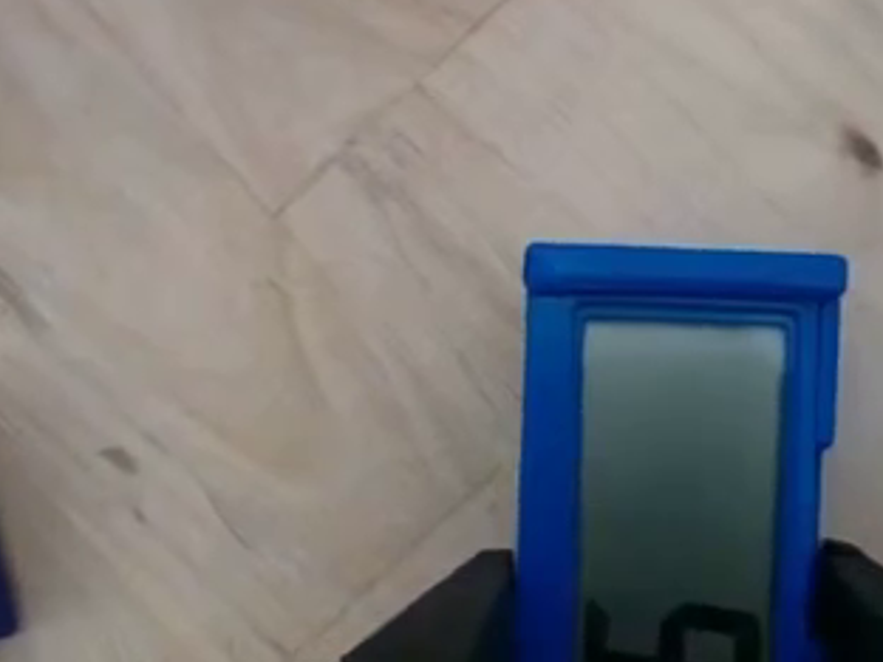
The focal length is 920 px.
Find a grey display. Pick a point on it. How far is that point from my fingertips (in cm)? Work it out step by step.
Where the fingertips would meet: at (660, 581), depth: about 10.9 cm
Grey display: at (683, 380), depth: about 9.2 cm
Ahead = object depth - fingertip depth = 9.2 - 10.9 = -1.7 cm
Right of the fingertips: about 0.1 cm
Down from the fingertips: about -2.3 cm
Distance = sqrt(ahead^2 + right^2 + down^2) = sqrt((-1.7)^2 + 0.1^2 + (-2.3)^2) = 2.9 cm
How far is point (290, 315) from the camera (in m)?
0.097
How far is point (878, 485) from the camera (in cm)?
9.3
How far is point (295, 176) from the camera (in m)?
0.096
